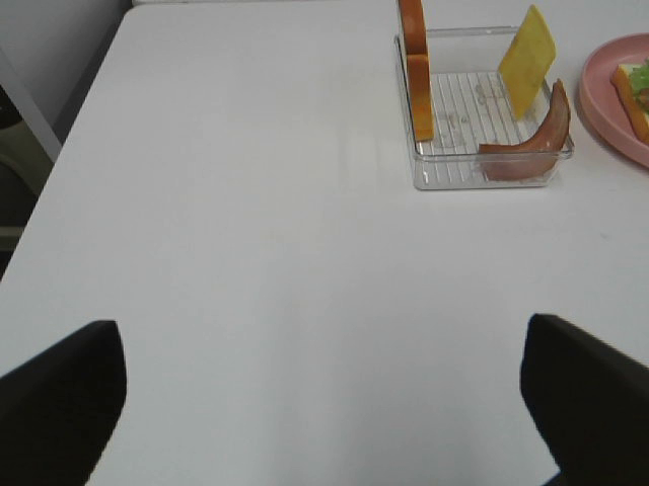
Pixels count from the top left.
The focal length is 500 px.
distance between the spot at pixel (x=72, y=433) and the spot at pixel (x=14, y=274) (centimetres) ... 38.2
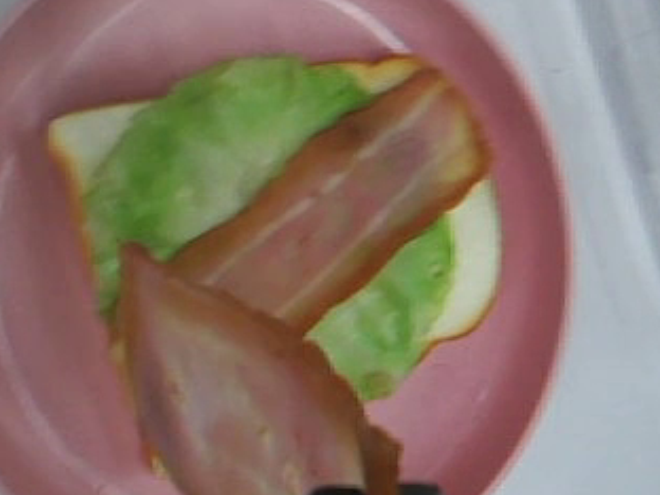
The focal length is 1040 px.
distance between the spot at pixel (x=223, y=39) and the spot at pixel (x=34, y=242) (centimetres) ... 8.9
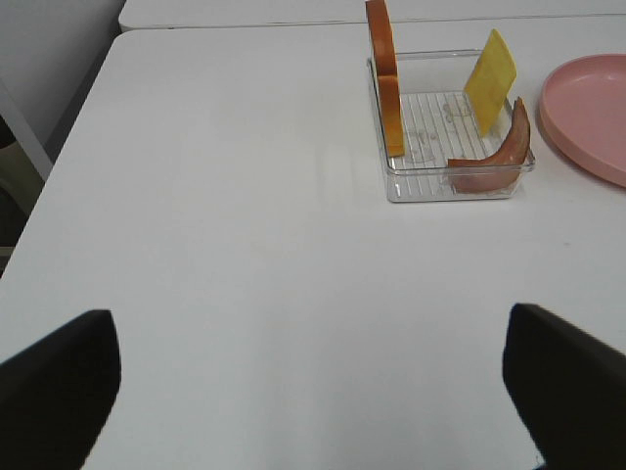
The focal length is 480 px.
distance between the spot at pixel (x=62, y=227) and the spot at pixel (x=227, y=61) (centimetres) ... 30.6
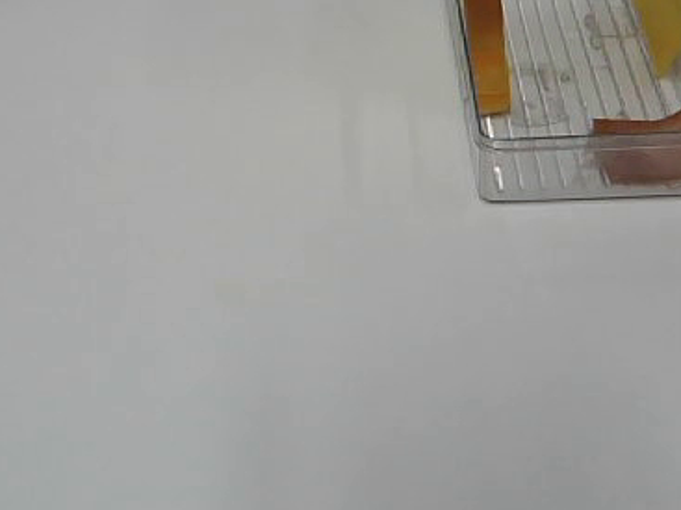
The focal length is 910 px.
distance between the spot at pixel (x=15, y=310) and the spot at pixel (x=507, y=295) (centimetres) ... 23.4
